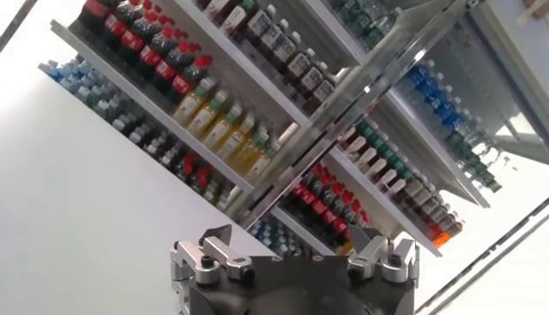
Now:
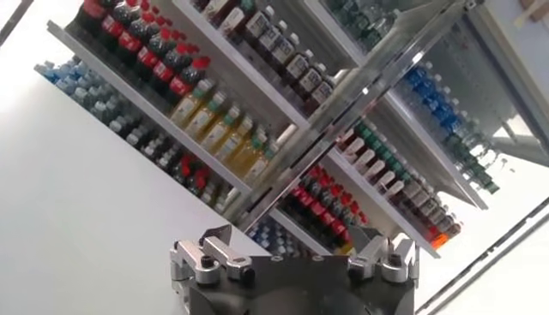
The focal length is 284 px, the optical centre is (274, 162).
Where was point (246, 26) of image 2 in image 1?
[248, 25]
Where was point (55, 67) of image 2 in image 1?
[58, 66]
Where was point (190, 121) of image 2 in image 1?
[192, 119]
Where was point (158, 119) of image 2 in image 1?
[160, 118]
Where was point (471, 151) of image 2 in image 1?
[473, 150]
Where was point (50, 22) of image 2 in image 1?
[53, 22]
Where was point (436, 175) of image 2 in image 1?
[437, 173]
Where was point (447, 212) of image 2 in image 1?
[449, 211]
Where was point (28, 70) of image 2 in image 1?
[32, 69]
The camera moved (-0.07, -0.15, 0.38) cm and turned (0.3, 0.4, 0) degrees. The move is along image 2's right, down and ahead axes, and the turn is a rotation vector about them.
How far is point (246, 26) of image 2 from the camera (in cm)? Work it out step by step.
In image 1: (248, 25)
Lens distortion: small
Corrected for the turn = (248, 25) rotated by (-0.3, -0.4, 0) degrees = (246, 27)
Parallax in y = 27 - 26 = 1 px, too small to triangulate
Estimated depth ≈ 104.4 cm
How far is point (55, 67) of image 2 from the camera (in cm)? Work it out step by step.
In image 1: (58, 66)
Lens distortion: small
Corrected for the turn = (58, 66) rotated by (-0.3, -0.4, 0) degrees = (55, 67)
Parallax in x = 55 - 55 = 0 px, too small to triangulate
Estimated depth ≈ 104.9 cm
